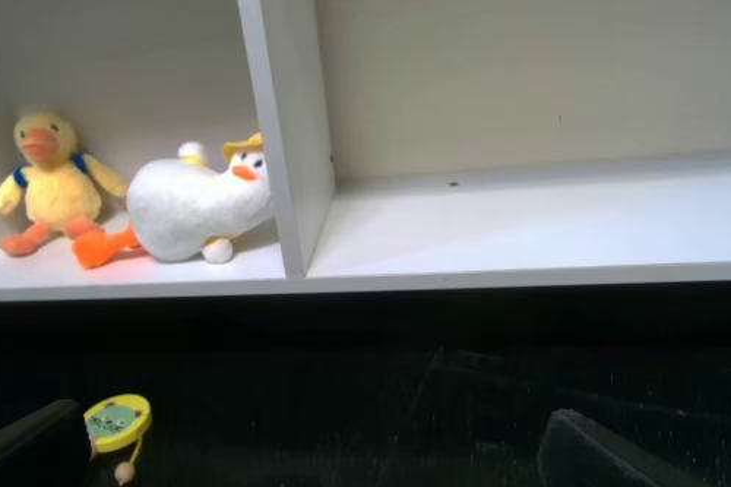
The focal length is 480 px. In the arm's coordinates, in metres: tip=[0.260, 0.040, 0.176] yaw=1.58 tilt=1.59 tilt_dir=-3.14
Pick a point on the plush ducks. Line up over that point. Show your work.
Plush ducks: pixel (193, 204)
Going straight down, the gripper lands: below the picture
Gap right in the picture: about -0.098 m
Gap up in the picture: about 0.255 m
Picture right, in the arm's axes = (cos(yaw), sin(yaw)) = (cos(1.58), sin(1.58)) = (-0.009, 1.000)
Picture up, in the arm's axes = (-sin(yaw), cos(yaw)) = (-1.000, -0.009)
Move = gap right * picture right + gap up * picture up = -0.098 * (-0.009, 1.000) + 0.255 * (-1.000, -0.009) = (-0.254, -0.100) m
Goal = tip + move = (0.260, 0.040) + (-0.254, -0.100) = (0.006, -0.060) m
Distance to move = sqrt((-0.254)^2 + (-0.100)^2) = 0.273 m
Lined up already (within 0.02 m)? 0.273 >= 0.02, so no
